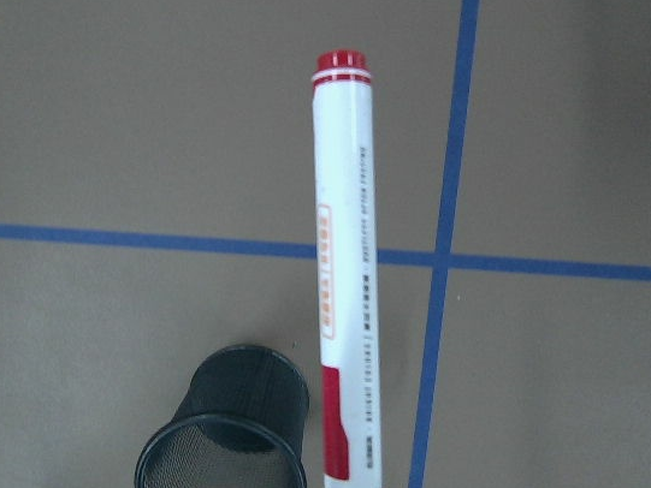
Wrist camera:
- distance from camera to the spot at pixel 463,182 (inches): 13.9
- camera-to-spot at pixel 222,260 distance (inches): 14.5
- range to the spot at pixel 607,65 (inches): 13.0
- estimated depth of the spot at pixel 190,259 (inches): 14.6
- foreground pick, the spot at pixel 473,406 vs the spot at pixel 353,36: spot at pixel 353,36
